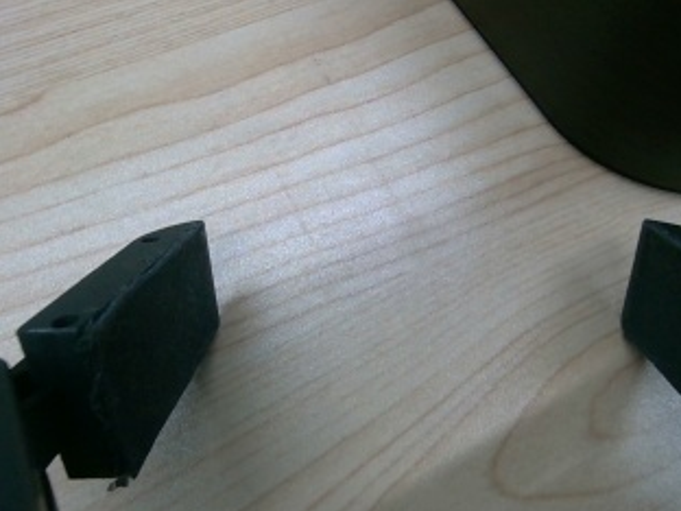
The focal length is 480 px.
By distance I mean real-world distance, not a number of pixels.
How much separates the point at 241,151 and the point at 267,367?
0.175 ft

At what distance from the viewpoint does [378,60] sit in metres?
0.13

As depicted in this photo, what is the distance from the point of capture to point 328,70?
0.416 ft

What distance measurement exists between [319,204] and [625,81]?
0.226 ft

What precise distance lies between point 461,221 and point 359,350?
0.122ft

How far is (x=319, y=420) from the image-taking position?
0.299 ft

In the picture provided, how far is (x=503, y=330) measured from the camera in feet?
0.31

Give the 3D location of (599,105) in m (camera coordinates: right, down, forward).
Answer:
(0.056, -0.032, 0.097)

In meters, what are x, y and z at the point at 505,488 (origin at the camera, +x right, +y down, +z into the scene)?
(0.030, 0.042, 0.083)

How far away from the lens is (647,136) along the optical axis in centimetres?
9.3

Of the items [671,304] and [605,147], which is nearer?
[671,304]

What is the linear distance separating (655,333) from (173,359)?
8.0cm

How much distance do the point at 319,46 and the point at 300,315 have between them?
76 millimetres

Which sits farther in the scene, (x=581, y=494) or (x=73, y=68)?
(x=73, y=68)

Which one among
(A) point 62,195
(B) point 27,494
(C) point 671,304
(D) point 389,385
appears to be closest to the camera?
(B) point 27,494

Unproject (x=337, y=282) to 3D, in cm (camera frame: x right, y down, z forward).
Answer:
(0.0, 0.6, 10.2)

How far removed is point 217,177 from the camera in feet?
0.38

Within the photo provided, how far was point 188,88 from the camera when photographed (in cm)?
12.8

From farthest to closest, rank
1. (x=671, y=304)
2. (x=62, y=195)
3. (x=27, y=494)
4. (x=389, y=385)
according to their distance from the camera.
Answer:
(x=62, y=195) → (x=389, y=385) → (x=671, y=304) → (x=27, y=494)

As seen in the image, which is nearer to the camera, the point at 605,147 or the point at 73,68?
the point at 605,147

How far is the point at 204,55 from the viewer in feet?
0.43

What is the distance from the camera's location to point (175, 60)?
0.434 ft
